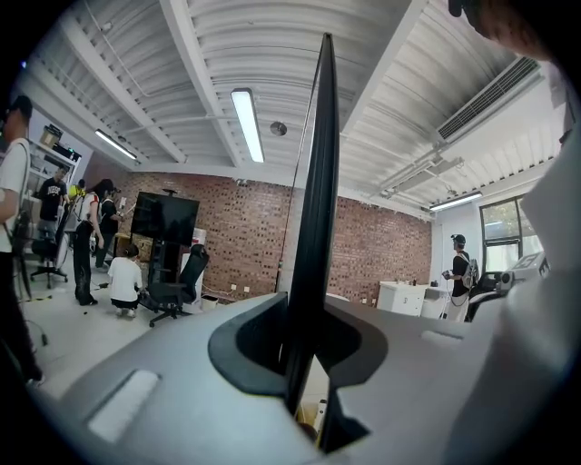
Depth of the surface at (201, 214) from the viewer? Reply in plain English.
The surface at (201, 214) appears at a camera distance of 2.32m.
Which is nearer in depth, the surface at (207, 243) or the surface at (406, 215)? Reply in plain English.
Depth-wise, of the surface at (207, 243) and the surface at (406, 215), the nearer is the surface at (207, 243).
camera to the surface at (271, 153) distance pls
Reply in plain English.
The surface at (271, 153) is at a depth of 2.28m.
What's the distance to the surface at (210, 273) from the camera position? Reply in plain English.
The surface at (210, 273) is at a depth of 2.18m.
